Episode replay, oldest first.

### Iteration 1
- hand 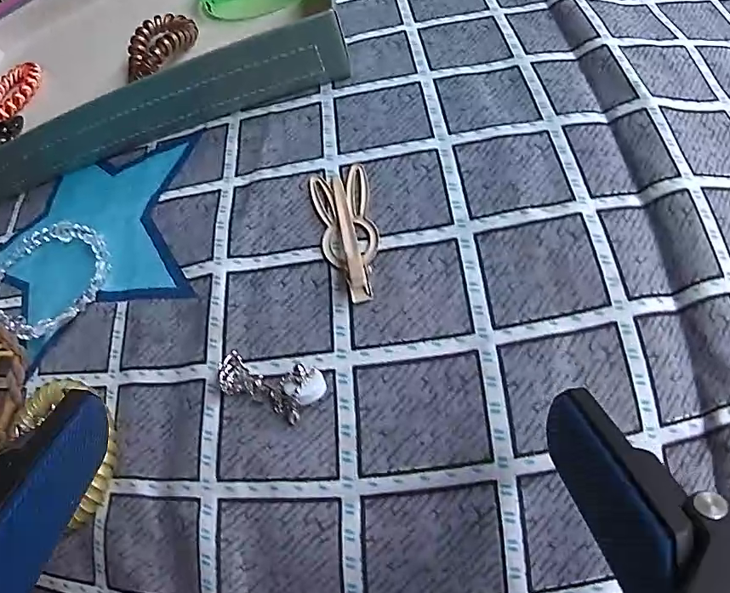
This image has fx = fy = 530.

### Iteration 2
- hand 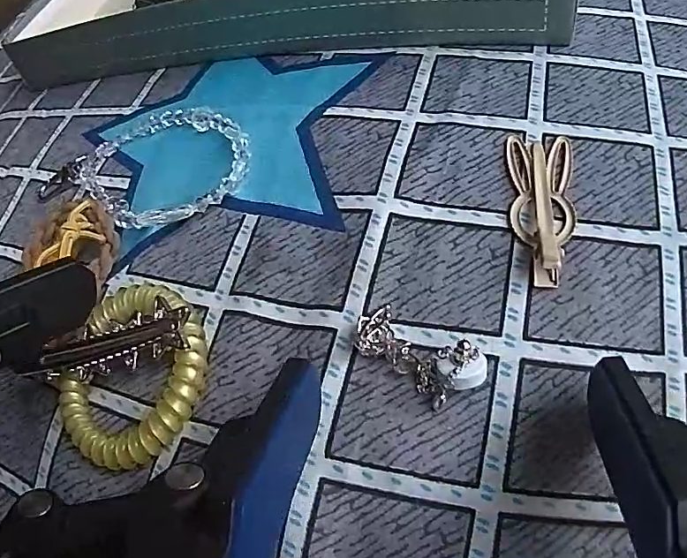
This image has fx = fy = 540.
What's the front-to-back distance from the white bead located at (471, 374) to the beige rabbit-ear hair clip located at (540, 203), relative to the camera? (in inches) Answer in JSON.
{"result_in": 1.0}
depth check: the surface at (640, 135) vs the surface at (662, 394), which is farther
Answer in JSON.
{"result": "surface at (640, 135)"}
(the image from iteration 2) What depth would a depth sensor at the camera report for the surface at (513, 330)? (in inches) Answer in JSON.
{"result_in": 5.3}
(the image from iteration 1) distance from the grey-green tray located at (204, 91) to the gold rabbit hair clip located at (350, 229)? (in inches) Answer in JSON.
{"result_in": 3.8}
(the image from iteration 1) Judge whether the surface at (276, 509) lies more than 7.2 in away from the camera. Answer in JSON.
{"result": false}
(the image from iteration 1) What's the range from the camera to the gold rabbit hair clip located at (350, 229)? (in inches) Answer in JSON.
{"result_in": 6.9}
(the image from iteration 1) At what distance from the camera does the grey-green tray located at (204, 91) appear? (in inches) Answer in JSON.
{"result_in": 8.1}
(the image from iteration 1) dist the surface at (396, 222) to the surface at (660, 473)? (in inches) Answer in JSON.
{"result_in": 4.8}
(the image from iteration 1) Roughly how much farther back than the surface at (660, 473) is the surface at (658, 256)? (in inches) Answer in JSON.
{"result_in": 2.9}
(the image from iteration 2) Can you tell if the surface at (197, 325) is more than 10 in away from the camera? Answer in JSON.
{"result": false}
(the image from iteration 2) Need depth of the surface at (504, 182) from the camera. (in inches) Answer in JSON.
{"result_in": 6.3}
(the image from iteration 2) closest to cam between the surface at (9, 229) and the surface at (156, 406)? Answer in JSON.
{"result": "surface at (156, 406)"}
